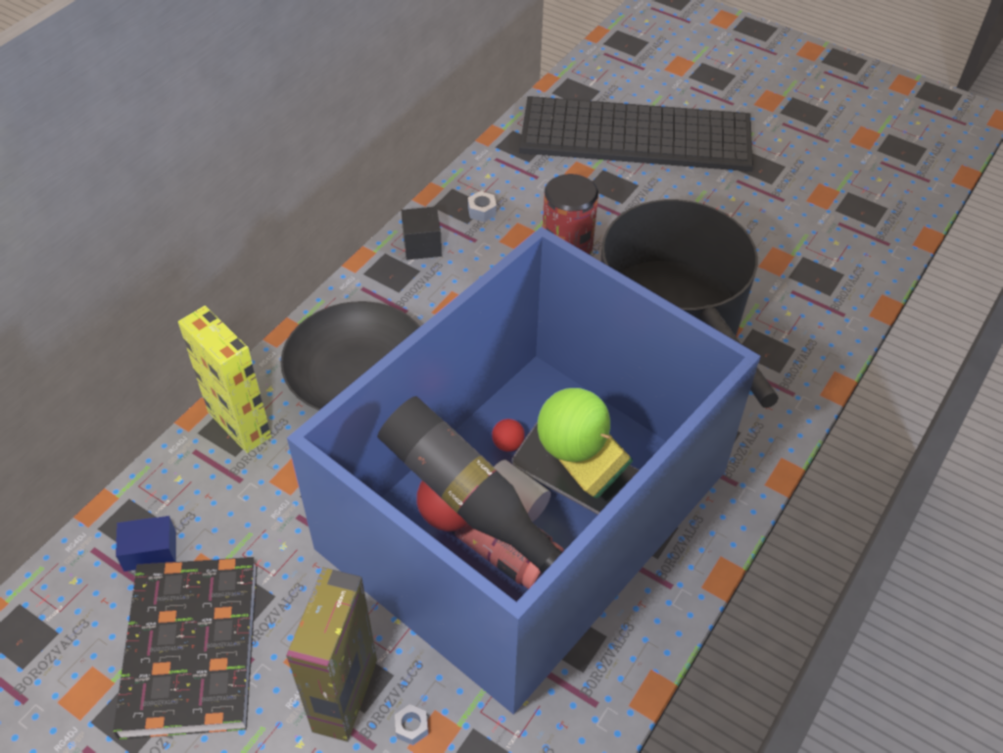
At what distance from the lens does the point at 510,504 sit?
1099 mm

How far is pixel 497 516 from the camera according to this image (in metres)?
1.093

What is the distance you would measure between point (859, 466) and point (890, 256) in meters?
0.986

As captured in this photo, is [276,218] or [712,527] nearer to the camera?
[712,527]

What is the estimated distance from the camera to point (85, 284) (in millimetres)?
1461

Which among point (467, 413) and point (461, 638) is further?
point (467, 413)

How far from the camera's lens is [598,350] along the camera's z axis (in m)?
1.334

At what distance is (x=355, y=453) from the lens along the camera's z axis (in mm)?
1191

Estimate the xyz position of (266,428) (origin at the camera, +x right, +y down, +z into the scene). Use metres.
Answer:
(-0.287, 0.064, 1.340)

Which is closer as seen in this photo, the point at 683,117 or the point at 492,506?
the point at 492,506

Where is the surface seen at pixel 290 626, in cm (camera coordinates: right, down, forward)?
(-23.1, 27.3, 119.9)

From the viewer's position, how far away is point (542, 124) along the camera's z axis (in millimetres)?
1717

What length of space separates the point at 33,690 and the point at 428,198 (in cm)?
85.6

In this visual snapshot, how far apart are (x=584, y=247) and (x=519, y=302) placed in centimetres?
24.9

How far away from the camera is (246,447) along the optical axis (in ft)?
4.372

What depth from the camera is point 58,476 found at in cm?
158.8

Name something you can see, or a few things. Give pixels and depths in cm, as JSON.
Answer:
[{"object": "box", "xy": [225, 377], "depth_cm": 122.7}, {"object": "bottle", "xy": [464, 479], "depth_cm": 109.8}]

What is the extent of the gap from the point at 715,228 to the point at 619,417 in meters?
0.302
